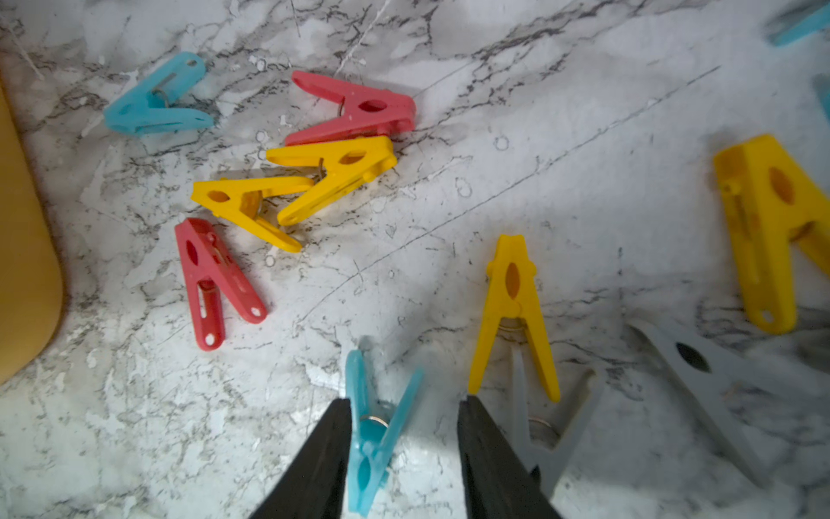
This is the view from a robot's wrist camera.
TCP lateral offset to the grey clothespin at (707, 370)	right 95 millimeters
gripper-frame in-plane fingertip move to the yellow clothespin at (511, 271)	right 38 millimeters and up 36 millimeters
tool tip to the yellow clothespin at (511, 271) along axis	28 millimeters
